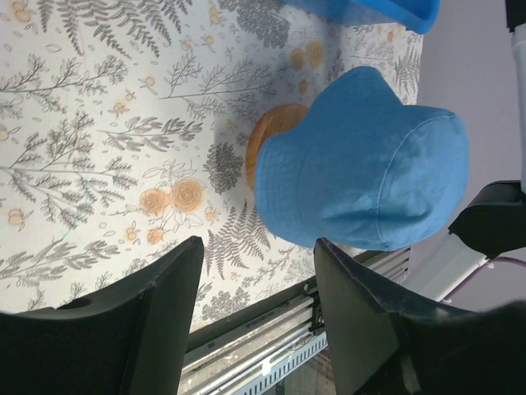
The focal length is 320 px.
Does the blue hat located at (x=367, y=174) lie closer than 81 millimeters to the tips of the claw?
no
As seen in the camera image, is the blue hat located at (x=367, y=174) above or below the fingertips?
above
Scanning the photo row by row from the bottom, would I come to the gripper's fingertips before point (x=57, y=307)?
no
